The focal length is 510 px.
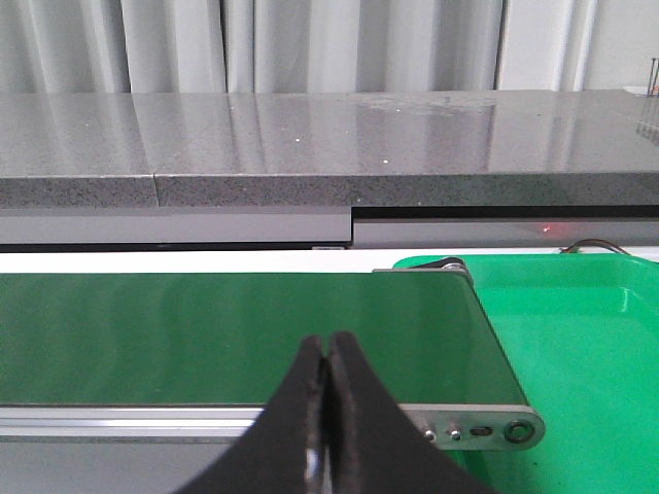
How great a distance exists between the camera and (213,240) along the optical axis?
2.008 ft

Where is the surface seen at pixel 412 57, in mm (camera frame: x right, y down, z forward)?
(183, -378, 1081)

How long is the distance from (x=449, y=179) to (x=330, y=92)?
62.2 cm

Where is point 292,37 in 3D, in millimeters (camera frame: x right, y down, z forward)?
(-71, -422, 1089)

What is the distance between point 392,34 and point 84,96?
66.9 cm

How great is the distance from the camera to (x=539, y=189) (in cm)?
56.9

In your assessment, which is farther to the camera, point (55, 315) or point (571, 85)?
point (571, 85)

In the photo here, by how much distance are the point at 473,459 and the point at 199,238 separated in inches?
15.82

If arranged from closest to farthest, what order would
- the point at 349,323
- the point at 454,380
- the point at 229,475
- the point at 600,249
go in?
the point at 229,475 < the point at 454,380 < the point at 349,323 < the point at 600,249

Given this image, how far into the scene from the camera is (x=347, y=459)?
0.070 m

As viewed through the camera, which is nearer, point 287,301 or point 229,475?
point 229,475

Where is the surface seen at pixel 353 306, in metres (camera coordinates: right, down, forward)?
(0.020, 0.052, 0.367)

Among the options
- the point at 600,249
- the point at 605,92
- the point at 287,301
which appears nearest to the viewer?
the point at 287,301

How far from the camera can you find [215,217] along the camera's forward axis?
0.598 metres

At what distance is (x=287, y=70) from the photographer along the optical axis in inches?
43.67

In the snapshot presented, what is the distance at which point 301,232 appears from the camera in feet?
1.994

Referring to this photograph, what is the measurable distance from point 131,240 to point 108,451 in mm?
357

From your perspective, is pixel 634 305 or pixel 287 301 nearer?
pixel 287 301

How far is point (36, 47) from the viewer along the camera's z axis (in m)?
1.099

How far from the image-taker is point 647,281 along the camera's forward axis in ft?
1.584

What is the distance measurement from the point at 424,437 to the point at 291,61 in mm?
1115

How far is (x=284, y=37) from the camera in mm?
1076

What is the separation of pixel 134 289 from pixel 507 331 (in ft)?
1.036
